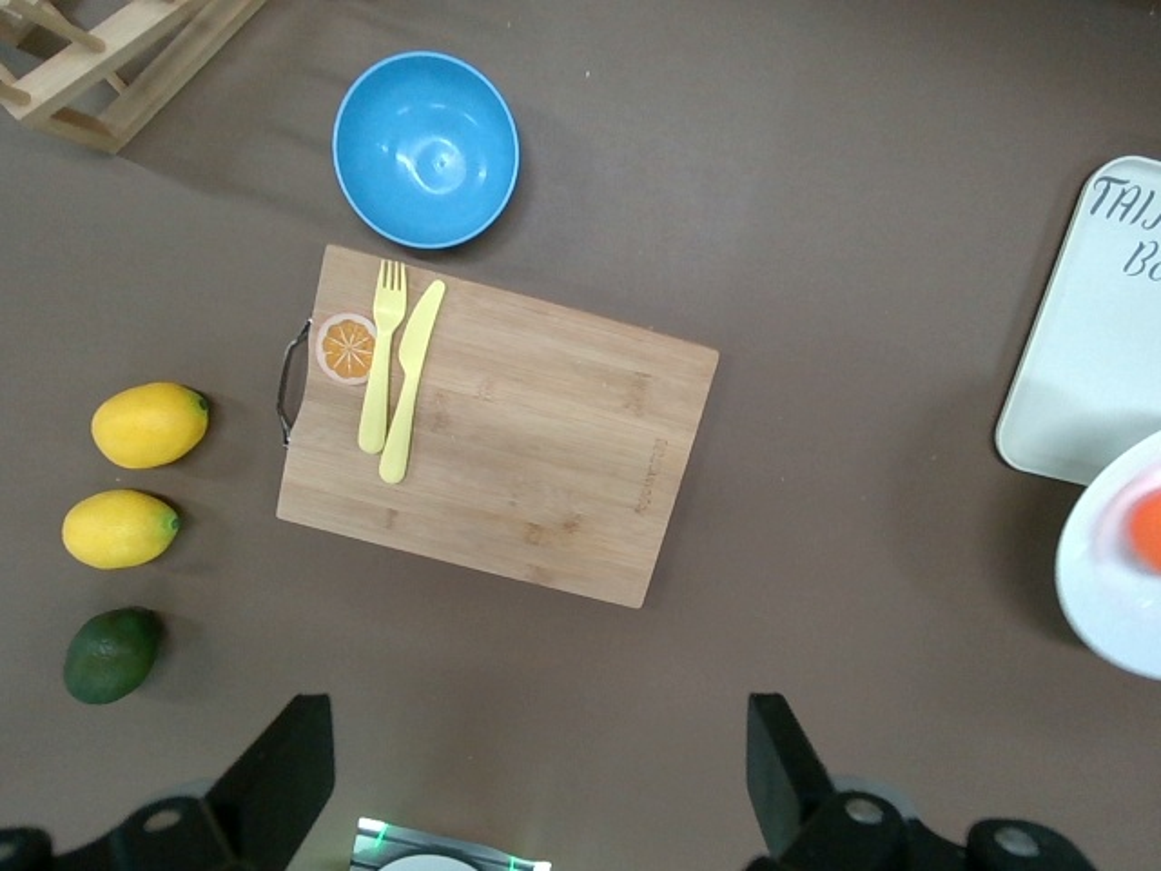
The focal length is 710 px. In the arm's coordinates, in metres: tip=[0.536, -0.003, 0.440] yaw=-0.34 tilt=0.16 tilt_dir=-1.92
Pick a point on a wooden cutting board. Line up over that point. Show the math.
Wooden cutting board: pixel (557, 416)
Going straight down, the gripper lands at: (573, 390)
Gap right in the picture ~ -0.014 m
Gap up in the picture ~ -0.022 m
Picture right, in the arm's axes = (cos(yaw), sin(yaw)) = (cos(-0.34), sin(-0.34)) = (0.943, -0.333)
Picture up, in the arm's axes = (-sin(yaw), cos(yaw)) = (0.333, 0.943)
Move = gap right * picture right + gap up * picture up = -0.014 * (0.943, -0.333) + (-0.022) * (0.333, 0.943) = (-0.021, -0.016) m
Target = tip + move = (0.536, -0.003) + (-0.021, -0.016) = (0.515, -0.019) m
Length of the move = sqrt((-0.021)**2 + (-0.016)**2) = 0.026 m
Lined up to begin with (within 0.02 m)? 0.026 >= 0.02, so no
